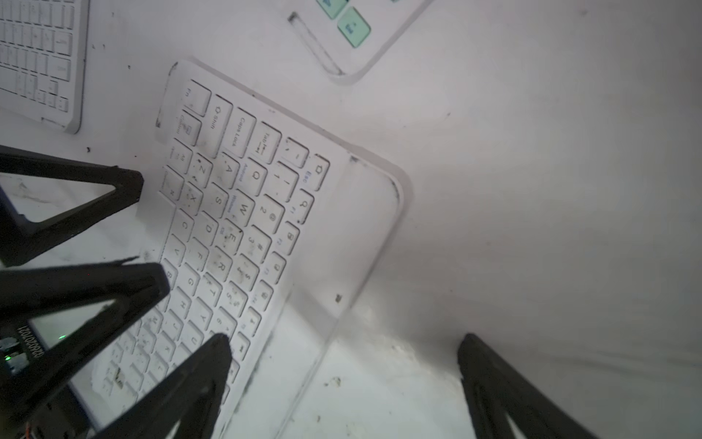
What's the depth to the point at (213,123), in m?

Its depth is about 0.132m.

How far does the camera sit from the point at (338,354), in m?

0.118m, roughly.

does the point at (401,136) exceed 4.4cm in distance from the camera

yes

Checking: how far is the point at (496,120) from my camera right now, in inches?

The camera is 3.4in from the point at (496,120).

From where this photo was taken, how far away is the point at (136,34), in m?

I'd say 0.153m.

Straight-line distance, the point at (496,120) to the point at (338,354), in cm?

11.4cm

